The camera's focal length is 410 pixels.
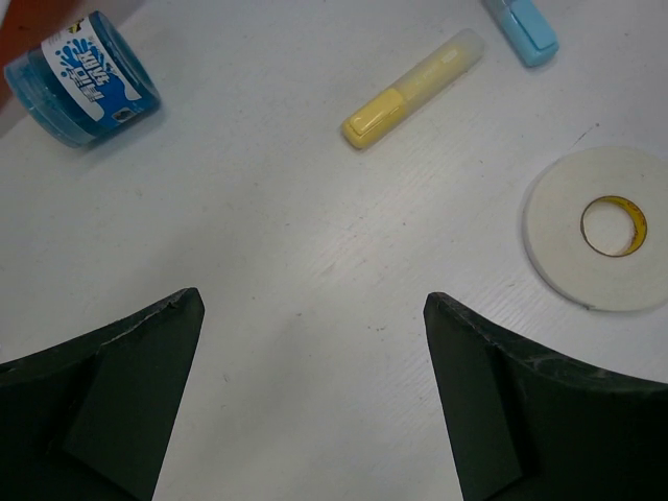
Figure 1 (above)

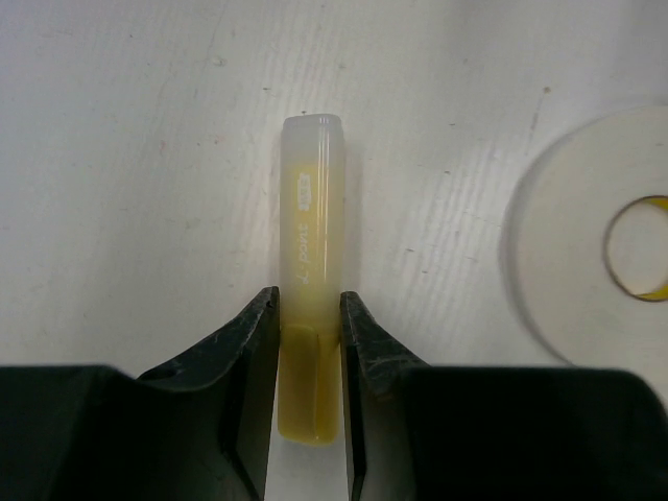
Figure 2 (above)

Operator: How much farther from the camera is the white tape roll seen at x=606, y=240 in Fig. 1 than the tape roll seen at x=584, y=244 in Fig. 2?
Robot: 11 centimeters
